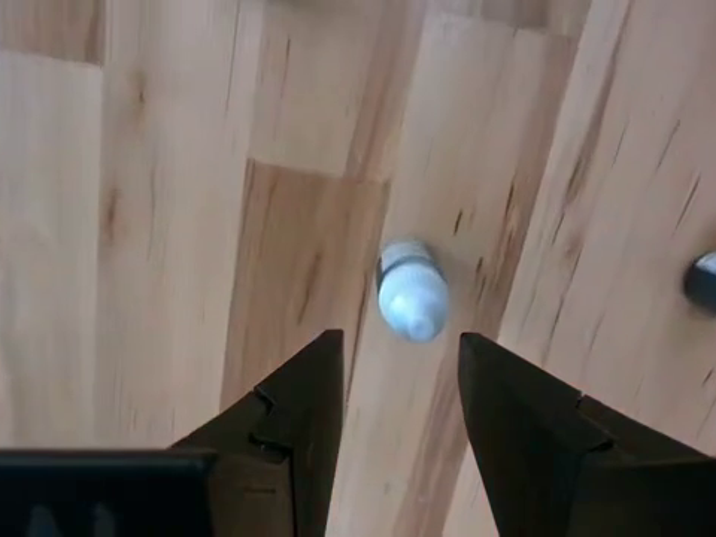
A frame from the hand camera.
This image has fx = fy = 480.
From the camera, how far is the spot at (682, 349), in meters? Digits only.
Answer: 0.157
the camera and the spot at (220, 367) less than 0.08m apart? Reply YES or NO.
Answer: NO
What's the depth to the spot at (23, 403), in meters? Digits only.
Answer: 0.170
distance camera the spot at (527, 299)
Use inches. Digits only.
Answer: 6.1
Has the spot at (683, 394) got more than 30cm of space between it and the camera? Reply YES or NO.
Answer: NO
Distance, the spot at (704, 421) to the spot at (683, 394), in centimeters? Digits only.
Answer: 1.4
